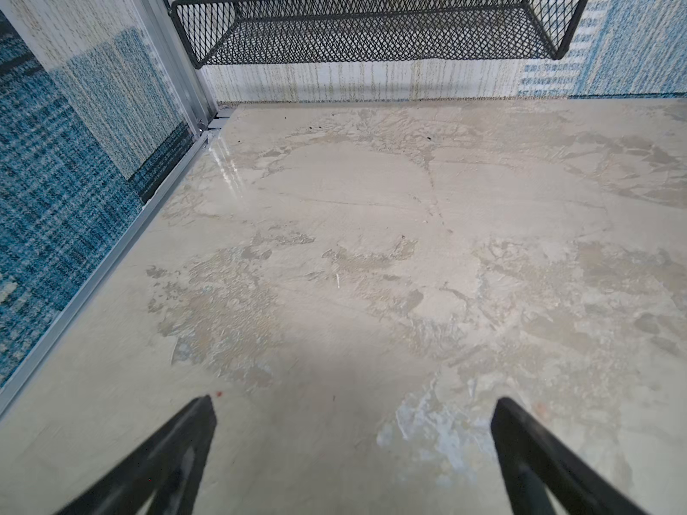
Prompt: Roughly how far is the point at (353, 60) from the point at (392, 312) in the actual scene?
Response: They're about 20.8 cm apart.

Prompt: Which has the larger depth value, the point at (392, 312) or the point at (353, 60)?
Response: It's the point at (353, 60).

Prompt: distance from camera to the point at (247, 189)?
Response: About 28.9 cm.

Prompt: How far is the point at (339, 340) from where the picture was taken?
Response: It's roughly 18.7 cm from the lens.

